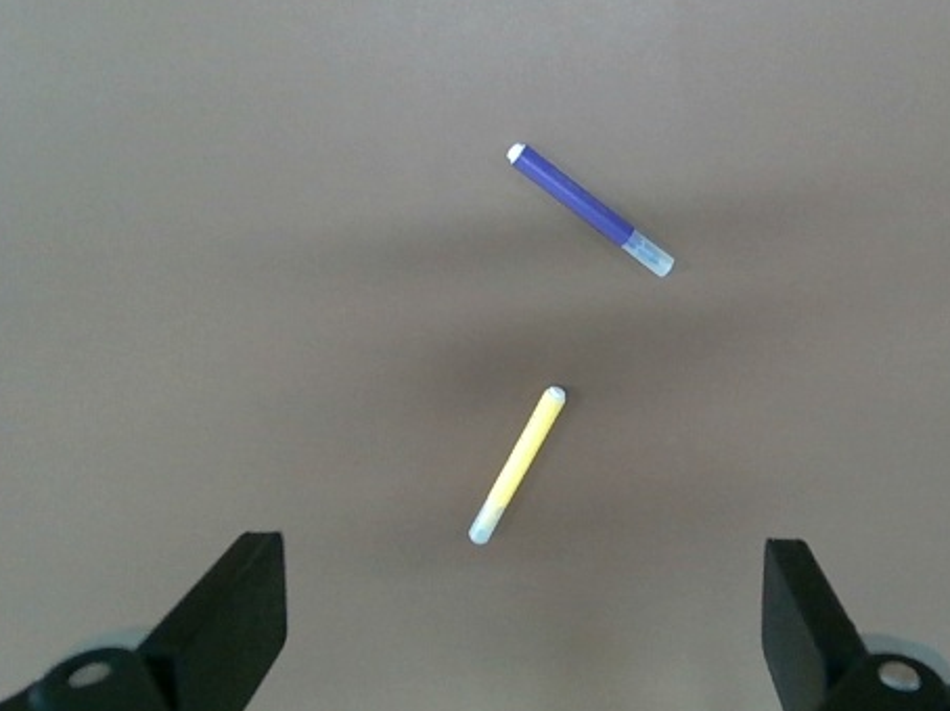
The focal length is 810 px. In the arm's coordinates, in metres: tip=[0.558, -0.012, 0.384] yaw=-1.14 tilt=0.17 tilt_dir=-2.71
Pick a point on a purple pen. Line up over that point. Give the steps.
Purple pen: pixel (526, 157)
Spot straight below the gripper: (560, 197)
Error right in the image ≈ -0.022 m
Error up in the image ≈ 0.027 m
Image right, in the arm's axes = (cos(yaw), sin(yaw)) = (cos(-1.14), sin(-1.14)) = (0.418, -0.909)
Image up, in the arm's axes = (-sin(yaw), cos(yaw)) = (0.909, 0.418)
Move = error right × image right + error up × image up = -0.022 × (0.418, -0.909) + 0.027 × (0.909, 0.418) = (0.015, 0.031) m
Goal = tip + move = (0.558, -0.012) + (0.015, 0.031) = (0.573, 0.019) m
Distance to move = √(0.015² + 0.031²) = 0.034 m
Lined up before moving (within 0.02 m)? 0.034 ≥ 0.02, so no
